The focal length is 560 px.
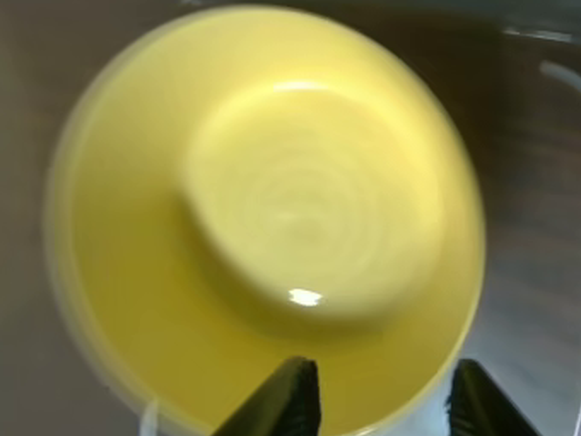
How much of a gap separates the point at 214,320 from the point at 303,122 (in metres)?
0.07

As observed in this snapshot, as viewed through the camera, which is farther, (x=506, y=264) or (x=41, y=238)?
(x=41, y=238)

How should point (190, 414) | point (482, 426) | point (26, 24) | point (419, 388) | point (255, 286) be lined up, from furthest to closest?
point (26, 24)
point (255, 286)
point (190, 414)
point (419, 388)
point (482, 426)

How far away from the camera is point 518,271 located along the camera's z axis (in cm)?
18.0

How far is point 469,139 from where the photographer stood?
0.586ft

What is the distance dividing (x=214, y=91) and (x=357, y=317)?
8.3 centimetres

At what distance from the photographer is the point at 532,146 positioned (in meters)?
0.17

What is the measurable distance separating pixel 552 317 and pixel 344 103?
0.10 meters

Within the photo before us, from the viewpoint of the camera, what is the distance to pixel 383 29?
18.2 centimetres

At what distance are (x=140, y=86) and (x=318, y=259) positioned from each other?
0.07 meters

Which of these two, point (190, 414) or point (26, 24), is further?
point (26, 24)

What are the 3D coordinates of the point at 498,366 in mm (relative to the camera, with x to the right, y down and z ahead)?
(73, 53, 188)

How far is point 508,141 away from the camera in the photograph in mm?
174

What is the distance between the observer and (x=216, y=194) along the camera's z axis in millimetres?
183

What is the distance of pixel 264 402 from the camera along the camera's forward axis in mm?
81

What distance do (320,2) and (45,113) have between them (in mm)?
120

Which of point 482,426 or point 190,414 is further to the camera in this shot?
point 190,414

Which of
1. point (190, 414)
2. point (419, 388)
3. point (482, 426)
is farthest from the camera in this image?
point (190, 414)

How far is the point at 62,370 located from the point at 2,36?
0.455ft

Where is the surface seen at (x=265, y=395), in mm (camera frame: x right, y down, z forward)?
(-3, 26, 83)

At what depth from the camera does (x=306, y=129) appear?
6.82 inches

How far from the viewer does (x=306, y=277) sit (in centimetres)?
18.5

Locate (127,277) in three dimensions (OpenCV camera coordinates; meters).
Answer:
(-0.047, 0.017, 0.173)
